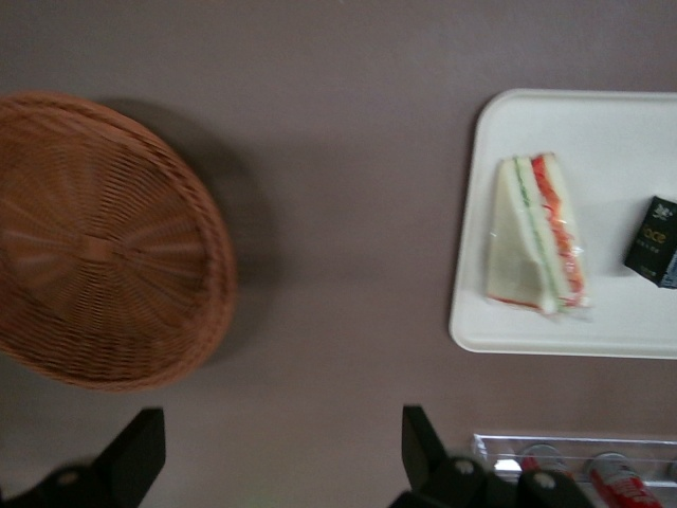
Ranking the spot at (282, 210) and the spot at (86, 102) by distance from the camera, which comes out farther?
spot at (282, 210)

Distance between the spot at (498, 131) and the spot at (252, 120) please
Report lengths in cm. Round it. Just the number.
22

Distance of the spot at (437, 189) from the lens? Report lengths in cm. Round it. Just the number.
39

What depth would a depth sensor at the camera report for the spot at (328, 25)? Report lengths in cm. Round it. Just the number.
34

